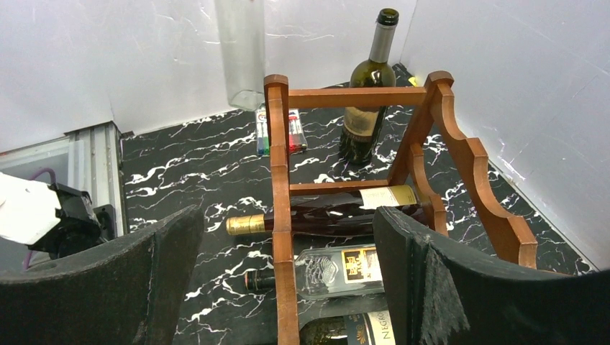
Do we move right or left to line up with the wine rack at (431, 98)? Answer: right
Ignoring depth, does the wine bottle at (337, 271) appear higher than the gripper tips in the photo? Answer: no
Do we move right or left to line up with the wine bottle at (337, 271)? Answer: right
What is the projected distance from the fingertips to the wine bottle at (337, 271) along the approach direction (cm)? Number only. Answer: 9.1
